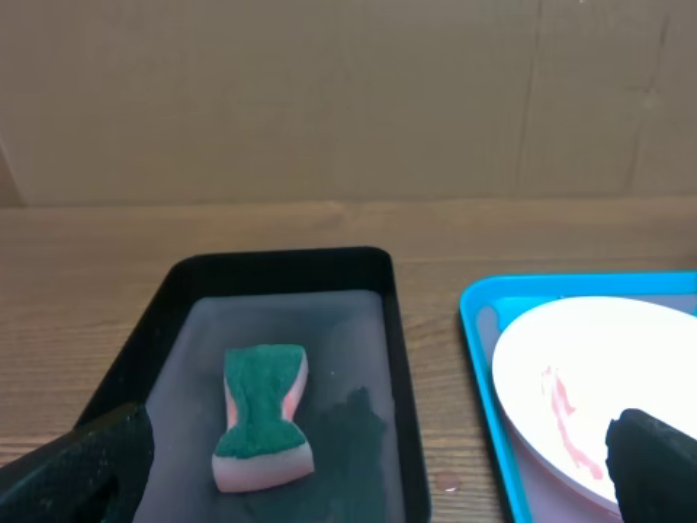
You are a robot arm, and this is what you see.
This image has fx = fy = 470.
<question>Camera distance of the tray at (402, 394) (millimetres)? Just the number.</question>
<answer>300</answer>
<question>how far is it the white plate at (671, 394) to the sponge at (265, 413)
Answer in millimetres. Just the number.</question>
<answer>267</answer>
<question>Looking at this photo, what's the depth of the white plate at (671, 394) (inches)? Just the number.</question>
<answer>11.8</answer>
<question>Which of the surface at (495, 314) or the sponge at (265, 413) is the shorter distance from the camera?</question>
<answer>sponge at (265, 413)</answer>
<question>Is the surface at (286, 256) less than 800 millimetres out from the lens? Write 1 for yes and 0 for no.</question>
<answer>1</answer>
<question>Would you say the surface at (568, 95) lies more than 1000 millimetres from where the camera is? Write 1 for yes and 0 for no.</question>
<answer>0</answer>
